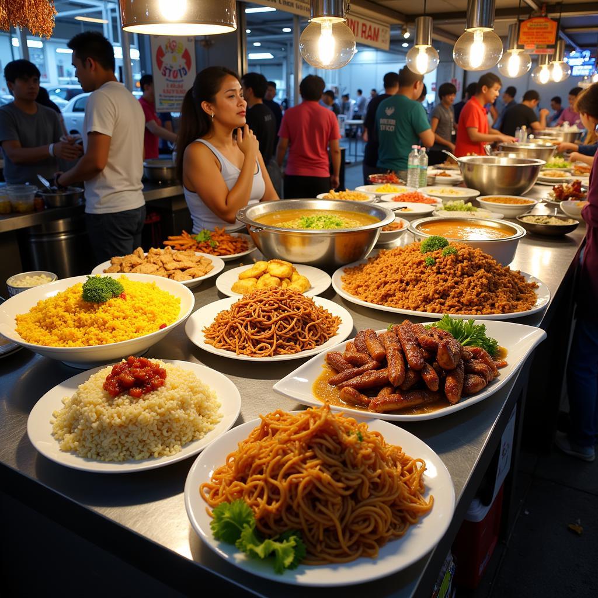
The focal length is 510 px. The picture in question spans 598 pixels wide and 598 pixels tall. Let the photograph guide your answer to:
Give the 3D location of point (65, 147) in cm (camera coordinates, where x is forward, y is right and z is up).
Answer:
(411, -188, 122)

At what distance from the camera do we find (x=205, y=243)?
2549 millimetres

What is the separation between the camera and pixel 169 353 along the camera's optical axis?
66.6 inches

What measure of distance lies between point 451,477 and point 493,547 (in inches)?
58.3

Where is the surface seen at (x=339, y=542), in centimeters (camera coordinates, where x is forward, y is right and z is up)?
(89, 7, -42)

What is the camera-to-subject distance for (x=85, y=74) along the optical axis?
11.5ft

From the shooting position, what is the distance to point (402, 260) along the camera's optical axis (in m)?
2.12

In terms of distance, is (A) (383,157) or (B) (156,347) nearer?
(B) (156,347)

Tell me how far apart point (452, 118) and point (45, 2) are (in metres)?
7.80

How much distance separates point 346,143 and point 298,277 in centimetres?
2083

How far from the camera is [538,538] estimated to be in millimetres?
2475

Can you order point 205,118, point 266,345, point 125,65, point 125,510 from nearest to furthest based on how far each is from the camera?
point 125,510 < point 266,345 < point 205,118 < point 125,65

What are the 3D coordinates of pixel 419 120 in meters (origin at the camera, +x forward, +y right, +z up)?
(5.83, 1.38, 2.04)

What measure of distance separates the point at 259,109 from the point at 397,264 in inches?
188

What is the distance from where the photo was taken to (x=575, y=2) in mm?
8383

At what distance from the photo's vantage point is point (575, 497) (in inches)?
108

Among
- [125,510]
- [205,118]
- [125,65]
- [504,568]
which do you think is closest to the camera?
[125,510]

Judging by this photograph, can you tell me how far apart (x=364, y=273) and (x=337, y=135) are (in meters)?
4.69

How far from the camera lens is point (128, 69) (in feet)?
24.7

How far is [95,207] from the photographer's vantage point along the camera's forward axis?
389cm

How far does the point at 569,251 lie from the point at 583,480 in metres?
1.30

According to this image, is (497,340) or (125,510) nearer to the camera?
(125,510)

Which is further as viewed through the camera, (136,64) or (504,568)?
(136,64)
